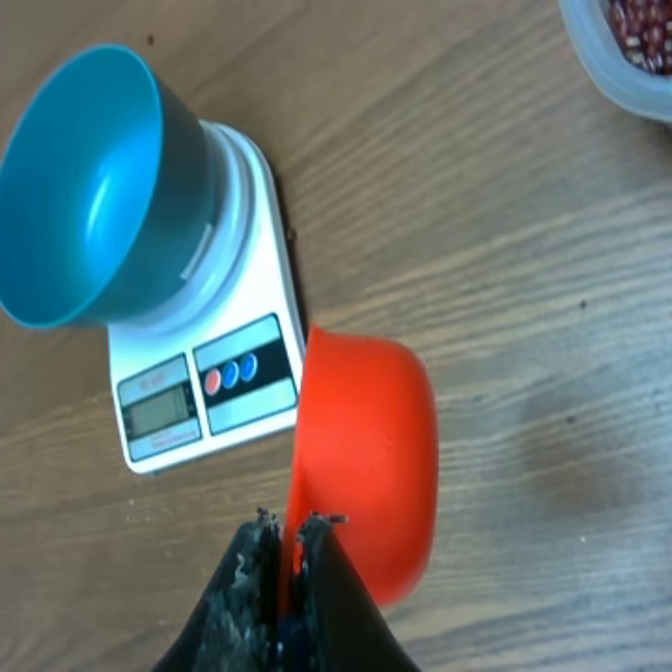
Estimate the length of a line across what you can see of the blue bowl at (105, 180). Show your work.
Physical size: about 16.0 cm
Opposite edges: (100, 47), (100, 323)
Apparent size = 323 - 47 = 276 px
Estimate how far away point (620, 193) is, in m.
0.266
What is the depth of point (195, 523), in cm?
37.6
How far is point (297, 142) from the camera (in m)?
0.386
